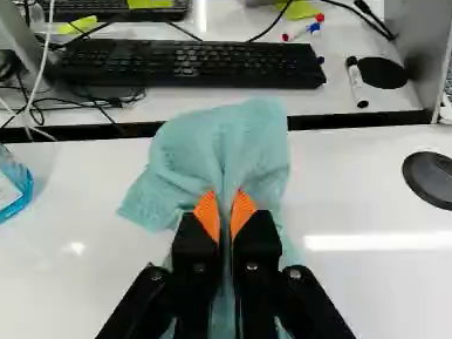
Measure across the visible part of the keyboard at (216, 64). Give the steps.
True size ≈ 43.0 cm
Edge pixels: (58, 61), (320, 67)
Apparent size = √((320 - 58)² + (67 - 61)²) = 262 px
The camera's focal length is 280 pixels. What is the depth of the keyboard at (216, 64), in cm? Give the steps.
Distance from the camera = focal length · true size / apparent size = 280 · 43.0 / 262 = 46.0 cm
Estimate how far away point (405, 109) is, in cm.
43.5
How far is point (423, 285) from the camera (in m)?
0.28
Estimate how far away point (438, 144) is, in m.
0.40
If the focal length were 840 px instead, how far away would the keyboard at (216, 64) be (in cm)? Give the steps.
Distance from the camera = focal length · true size / apparent size = 840 · 43.0 / 262 = 137.9 cm
